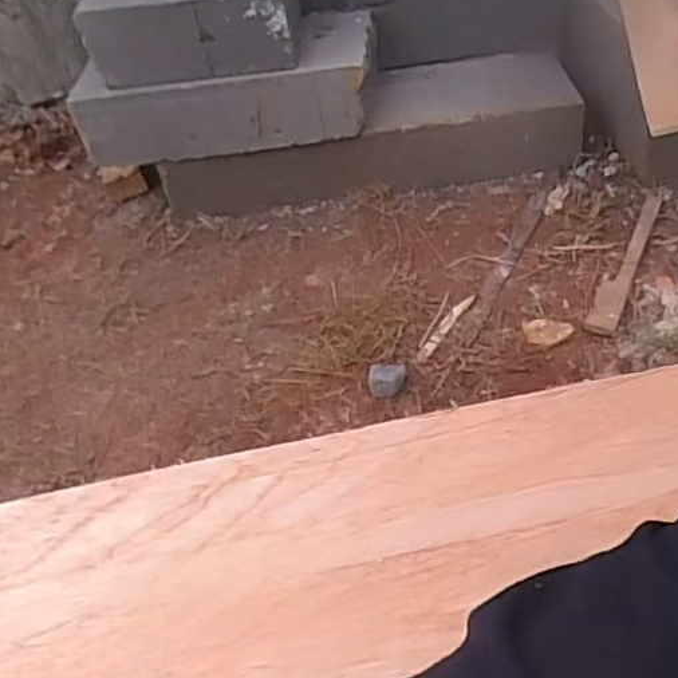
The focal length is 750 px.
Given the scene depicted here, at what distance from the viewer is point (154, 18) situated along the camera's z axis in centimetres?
91.0

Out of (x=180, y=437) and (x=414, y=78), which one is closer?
(x=180, y=437)

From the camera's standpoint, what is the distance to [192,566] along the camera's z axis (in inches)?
17.73

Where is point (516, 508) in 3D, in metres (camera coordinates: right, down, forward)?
(0.108, 0.103, 0.447)

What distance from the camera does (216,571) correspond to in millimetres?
445

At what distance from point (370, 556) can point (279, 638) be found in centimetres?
6.7

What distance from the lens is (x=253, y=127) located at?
3.265 feet

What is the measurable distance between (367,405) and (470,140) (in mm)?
428

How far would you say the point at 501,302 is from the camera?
0.88 metres

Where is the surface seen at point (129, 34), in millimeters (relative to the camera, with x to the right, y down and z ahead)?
(-243, -359, 922)

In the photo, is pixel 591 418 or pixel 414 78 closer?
pixel 591 418

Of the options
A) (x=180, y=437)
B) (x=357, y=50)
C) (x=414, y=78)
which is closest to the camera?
(x=180, y=437)

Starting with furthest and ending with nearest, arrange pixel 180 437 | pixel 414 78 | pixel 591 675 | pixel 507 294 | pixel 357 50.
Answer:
pixel 414 78, pixel 357 50, pixel 507 294, pixel 180 437, pixel 591 675

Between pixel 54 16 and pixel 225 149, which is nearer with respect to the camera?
pixel 225 149

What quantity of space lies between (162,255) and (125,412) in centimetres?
27.7

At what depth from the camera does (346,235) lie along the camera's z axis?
1017 millimetres

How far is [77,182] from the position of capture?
1236 mm

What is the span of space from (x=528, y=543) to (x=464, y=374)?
1.267 feet

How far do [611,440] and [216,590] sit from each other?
0.26m

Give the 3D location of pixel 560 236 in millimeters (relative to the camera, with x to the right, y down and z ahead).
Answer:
(283, -130, 936)

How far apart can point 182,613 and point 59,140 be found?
3.701ft

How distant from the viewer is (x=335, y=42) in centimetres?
101.2

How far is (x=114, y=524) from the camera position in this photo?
478 millimetres
